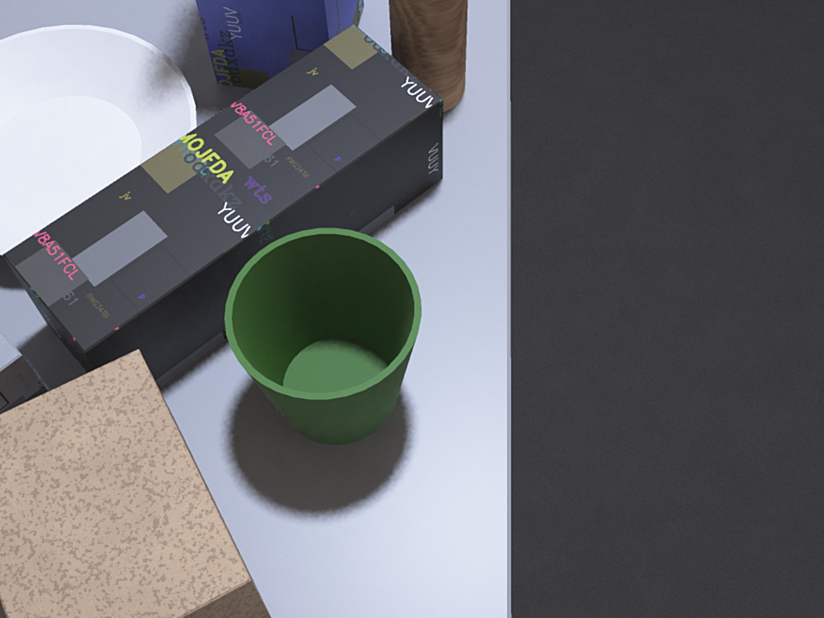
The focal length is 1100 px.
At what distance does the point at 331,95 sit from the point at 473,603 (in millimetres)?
248

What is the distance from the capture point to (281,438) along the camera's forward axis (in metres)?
0.52

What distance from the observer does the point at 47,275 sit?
0.49 m

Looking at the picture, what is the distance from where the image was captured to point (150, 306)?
1.570 ft

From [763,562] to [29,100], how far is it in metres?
1.12

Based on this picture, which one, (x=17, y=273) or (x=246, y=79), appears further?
(x=246, y=79)

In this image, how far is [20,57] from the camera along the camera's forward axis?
61.3cm

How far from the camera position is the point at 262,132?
1.718 ft

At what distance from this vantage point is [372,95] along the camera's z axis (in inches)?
21.00

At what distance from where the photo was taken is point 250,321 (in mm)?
484

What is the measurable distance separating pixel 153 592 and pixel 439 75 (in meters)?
0.31

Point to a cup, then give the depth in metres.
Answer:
[326, 330], 0.533 metres

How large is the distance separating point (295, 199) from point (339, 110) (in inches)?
2.18

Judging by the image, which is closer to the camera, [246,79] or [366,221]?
[366,221]

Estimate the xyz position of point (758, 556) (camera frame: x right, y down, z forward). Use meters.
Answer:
(0.444, 0.317, 1.407)

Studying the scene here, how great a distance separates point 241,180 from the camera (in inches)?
20.07

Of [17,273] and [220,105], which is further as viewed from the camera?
[220,105]

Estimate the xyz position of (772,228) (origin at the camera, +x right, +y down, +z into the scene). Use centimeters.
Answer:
(54.4, -12.2, 165.4)
